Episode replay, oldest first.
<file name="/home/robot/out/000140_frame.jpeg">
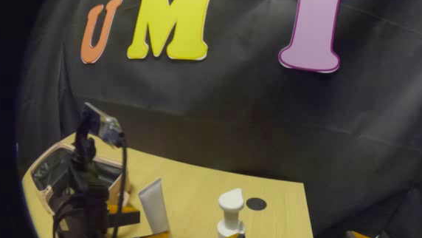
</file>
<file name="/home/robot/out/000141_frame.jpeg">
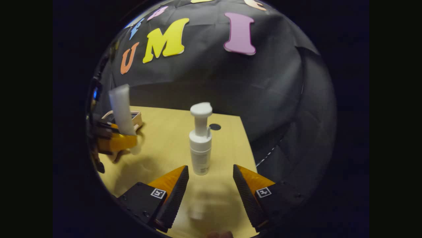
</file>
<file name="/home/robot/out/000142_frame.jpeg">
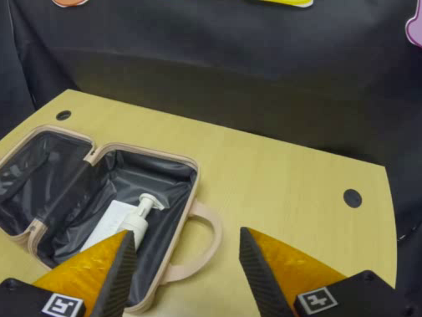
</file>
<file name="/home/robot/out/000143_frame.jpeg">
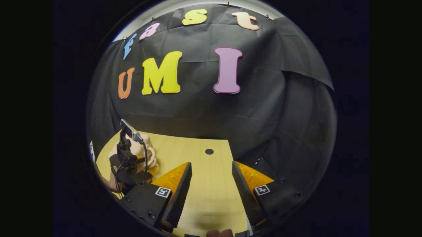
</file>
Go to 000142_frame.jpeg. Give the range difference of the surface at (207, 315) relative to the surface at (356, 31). -9.2cm
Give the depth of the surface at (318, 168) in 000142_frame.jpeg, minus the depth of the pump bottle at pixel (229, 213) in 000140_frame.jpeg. 27.3cm
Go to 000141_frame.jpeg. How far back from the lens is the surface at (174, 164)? 33.6cm
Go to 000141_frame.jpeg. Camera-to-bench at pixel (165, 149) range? 38.9cm
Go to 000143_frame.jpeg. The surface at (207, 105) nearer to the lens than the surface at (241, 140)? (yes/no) yes
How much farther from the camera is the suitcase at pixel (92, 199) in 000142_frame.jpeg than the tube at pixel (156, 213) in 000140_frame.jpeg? 7.3cm
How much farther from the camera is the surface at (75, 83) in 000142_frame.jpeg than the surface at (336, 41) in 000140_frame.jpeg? 9.3cm
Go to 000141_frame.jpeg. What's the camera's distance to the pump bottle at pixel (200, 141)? 20.3cm
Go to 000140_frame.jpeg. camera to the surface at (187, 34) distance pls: 73.4cm
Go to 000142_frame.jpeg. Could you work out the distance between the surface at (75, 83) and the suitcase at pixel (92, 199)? 42.5cm
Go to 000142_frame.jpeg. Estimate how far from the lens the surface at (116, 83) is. 70.2cm
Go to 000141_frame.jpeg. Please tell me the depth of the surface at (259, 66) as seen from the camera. 46.5cm
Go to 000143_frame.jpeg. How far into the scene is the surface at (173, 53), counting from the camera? 53.4cm
